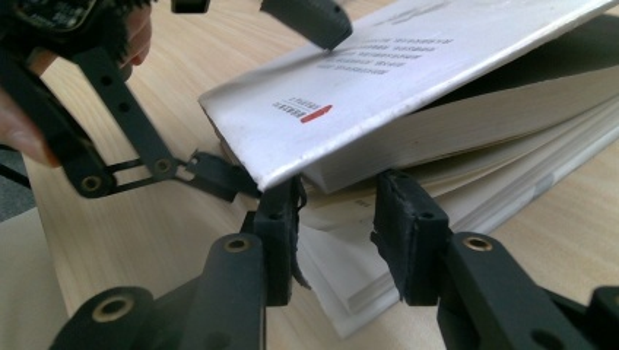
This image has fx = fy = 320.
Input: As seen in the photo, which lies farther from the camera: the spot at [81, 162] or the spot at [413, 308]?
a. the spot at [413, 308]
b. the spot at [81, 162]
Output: a.
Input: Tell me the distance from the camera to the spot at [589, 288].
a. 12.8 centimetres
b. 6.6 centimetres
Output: a.
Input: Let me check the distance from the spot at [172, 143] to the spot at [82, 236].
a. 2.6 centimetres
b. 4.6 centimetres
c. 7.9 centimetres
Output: c.
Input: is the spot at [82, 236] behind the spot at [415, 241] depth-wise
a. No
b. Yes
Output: b.
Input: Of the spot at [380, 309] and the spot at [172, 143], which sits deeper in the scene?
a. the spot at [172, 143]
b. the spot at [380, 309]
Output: a.
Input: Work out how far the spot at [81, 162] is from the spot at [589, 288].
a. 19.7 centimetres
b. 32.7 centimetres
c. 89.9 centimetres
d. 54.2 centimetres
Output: a.
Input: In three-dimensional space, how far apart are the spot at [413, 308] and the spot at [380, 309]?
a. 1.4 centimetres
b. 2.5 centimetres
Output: a.
